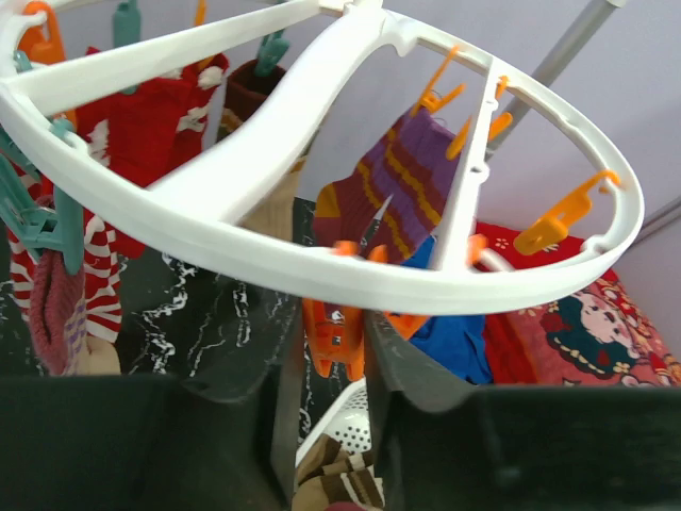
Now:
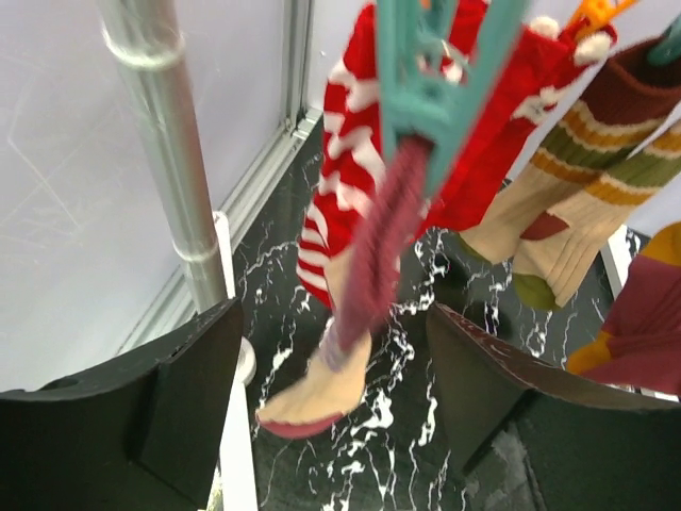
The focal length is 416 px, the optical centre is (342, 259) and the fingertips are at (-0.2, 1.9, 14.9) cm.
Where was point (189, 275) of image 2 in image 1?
out of view
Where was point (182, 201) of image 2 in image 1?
out of view
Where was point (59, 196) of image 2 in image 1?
out of view
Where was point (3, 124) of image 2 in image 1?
out of view
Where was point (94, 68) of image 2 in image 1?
out of view
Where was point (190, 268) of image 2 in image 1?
out of view
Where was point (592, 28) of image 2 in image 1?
[204, 65]
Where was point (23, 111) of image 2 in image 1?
out of view
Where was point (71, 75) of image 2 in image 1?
out of view
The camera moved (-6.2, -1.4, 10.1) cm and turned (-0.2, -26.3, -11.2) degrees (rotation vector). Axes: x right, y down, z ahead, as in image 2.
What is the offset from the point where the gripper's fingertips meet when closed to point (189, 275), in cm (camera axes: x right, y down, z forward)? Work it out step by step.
In image 1: out of view, so can't triangulate
Depth by eye ~ 23.7 cm
Right of the camera = (x - centre x) * depth / focal length = (189 - 342) * 23.7 / 416 = -8.7 cm
Down from the camera = (y - centre y) * depth / focal length = (275 - 259) * 23.7 / 416 = 0.9 cm
Offset = (right, down, depth) - fingertips = (-8.7, 0.9, 23.7) - (-0.2, 1.9, 14.9) = (-8.5, -1.0, 8.8) cm
Between the fingers? no
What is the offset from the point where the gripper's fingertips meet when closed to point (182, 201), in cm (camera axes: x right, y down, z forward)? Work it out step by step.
In image 1: out of view, so can't triangulate
Depth by eye ~ 18.2 cm
Right of the camera = (x - centre x) * depth / focal length = (182 - 342) * 18.2 / 416 = -7.0 cm
Down from the camera = (y - centre y) * depth / focal length = (201 - 259) * 18.2 / 416 = -2.5 cm
Offset = (right, down, depth) - fingertips = (-7.0, -2.5, 18.2) - (-0.2, 1.9, 14.9) = (-6.8, -4.4, 3.3) cm
Between the fingers? no
